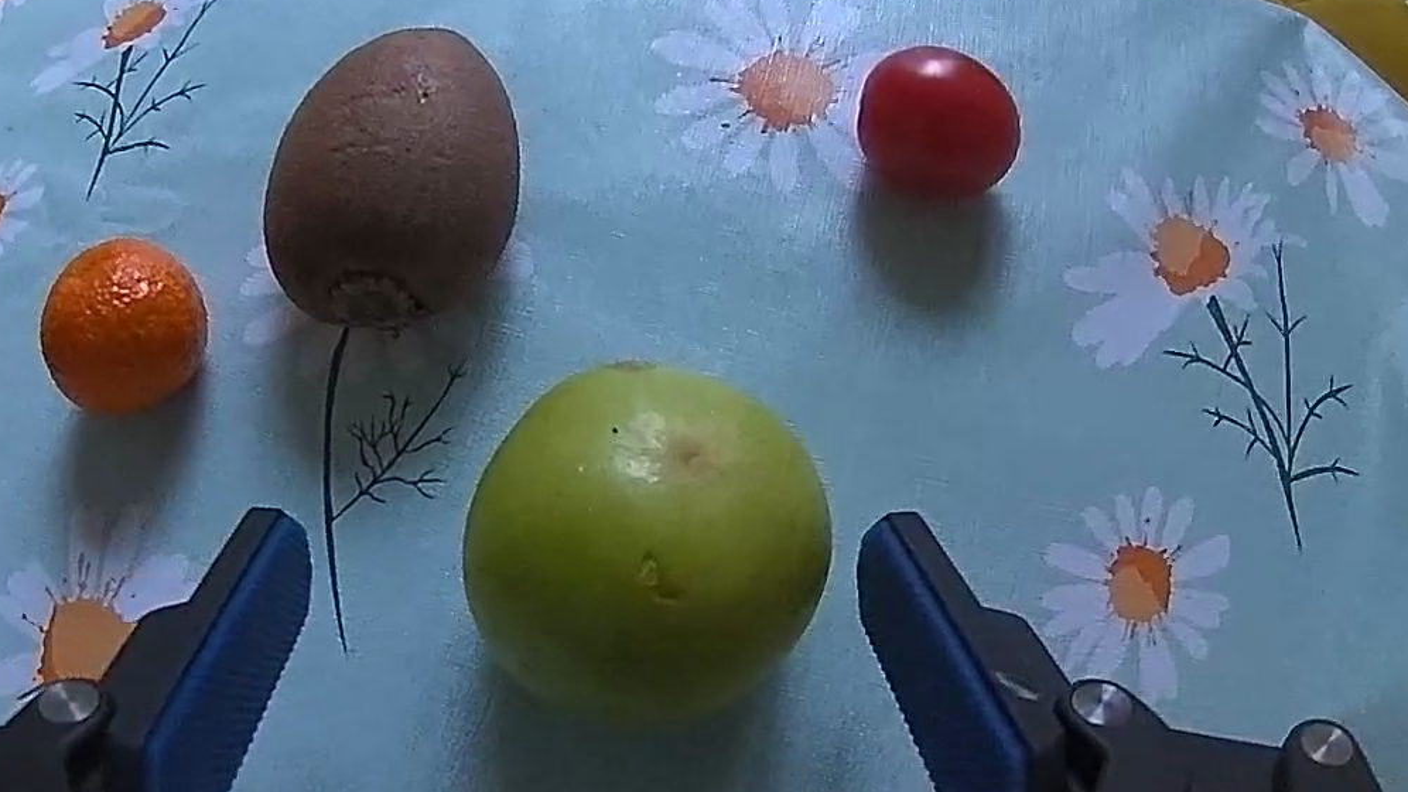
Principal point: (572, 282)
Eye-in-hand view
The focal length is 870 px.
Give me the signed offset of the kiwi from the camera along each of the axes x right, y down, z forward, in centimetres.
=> (-3.1, -2.1, 14.6)
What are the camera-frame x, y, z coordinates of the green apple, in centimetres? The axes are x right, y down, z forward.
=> (0.8, 2.8, 10.1)
